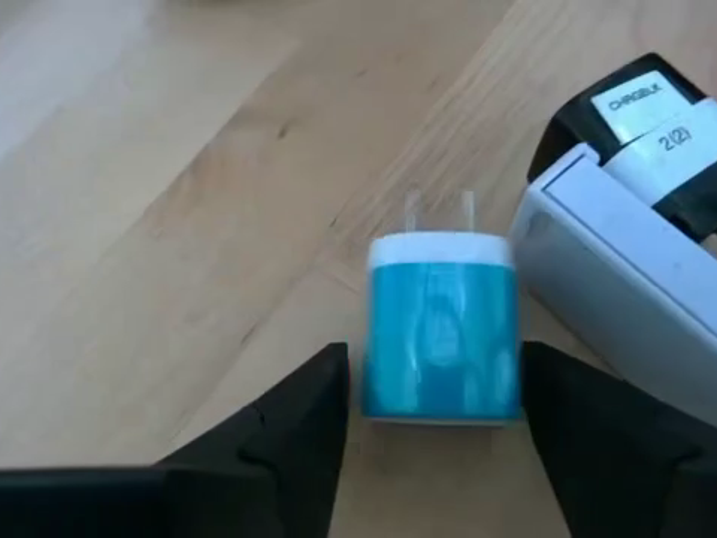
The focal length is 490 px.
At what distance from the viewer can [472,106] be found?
136 millimetres

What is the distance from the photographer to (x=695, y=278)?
0.080 metres

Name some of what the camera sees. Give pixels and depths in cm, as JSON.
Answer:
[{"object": "blue plug charger", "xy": [439, 336], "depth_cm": 8.5}, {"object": "white adapter", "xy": [668, 316], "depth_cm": 8.0}, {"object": "pale label", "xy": [653, 120], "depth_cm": 9.2}]

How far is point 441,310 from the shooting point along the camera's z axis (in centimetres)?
8.6

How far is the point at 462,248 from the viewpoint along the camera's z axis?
0.089m

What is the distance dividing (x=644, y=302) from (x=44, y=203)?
0.151m

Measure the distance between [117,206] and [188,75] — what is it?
4.6 centimetres

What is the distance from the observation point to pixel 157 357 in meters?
0.120

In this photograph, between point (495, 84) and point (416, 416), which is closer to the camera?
point (416, 416)

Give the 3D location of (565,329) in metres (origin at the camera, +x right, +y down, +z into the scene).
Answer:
(0.049, 0.014, 0.112)

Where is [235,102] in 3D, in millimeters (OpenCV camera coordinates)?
(-36, -49, 145)

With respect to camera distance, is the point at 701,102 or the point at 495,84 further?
the point at 495,84

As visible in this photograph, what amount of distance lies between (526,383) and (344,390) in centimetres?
3.8

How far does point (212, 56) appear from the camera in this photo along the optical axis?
0.499 feet

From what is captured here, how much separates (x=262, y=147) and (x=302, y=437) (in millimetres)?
92

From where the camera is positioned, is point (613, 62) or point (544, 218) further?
point (613, 62)

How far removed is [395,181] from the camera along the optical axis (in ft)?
0.428

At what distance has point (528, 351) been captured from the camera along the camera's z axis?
10.1 cm
